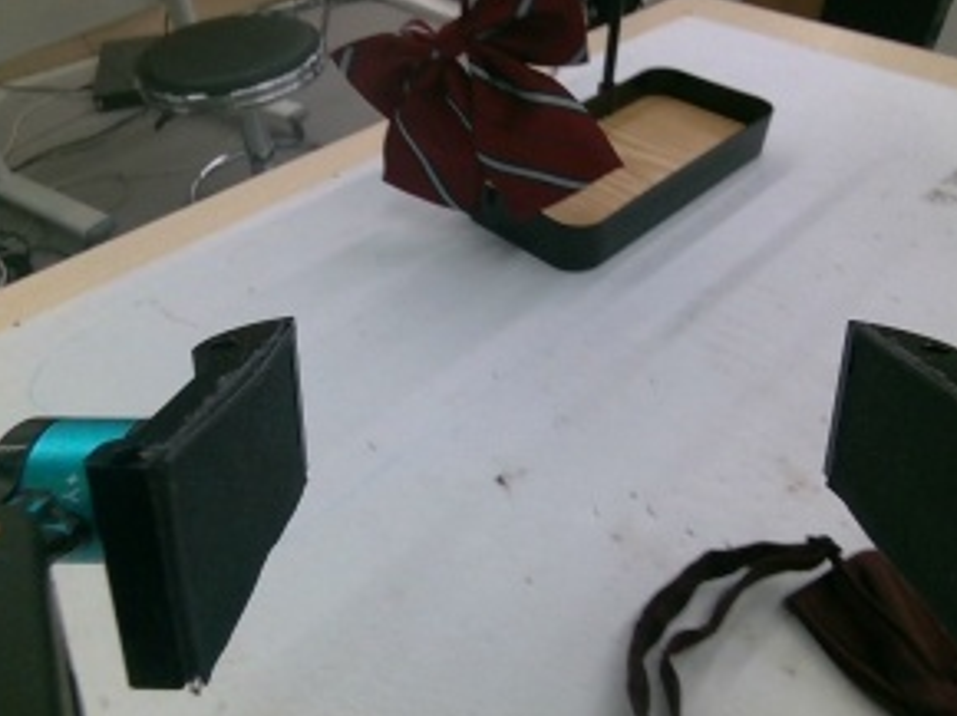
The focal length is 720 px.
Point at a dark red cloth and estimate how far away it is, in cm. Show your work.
Position in the image: (493, 127)
Endpoints: (453, 20), (541, 209)
Apparent span = √((541 − 453)² + (209 − 20)²) = 208 px
Physical span ≈ 9.9 cm
Depth = focal length × physical span ÷ apparent span = 720 × 9.9 ÷ 208 = 34.3 cm
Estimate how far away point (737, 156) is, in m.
0.44
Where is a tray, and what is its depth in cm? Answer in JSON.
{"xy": [681, 123], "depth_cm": 48.5}
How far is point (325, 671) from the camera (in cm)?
23.3
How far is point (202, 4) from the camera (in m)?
2.39
